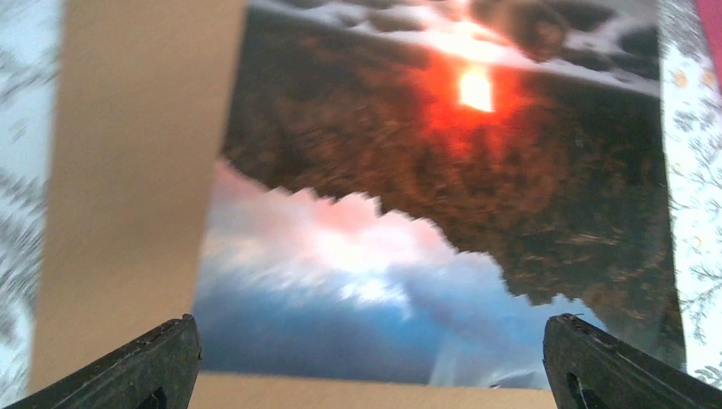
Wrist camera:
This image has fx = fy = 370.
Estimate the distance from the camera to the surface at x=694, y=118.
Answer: 277 millimeters
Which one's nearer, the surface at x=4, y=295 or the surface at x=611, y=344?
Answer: the surface at x=611, y=344
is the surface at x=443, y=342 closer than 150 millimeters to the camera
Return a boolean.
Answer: false
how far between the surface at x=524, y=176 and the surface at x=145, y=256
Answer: 226 millimeters
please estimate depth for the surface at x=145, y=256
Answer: 188 millimeters
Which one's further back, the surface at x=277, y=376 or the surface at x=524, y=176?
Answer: the surface at x=524, y=176
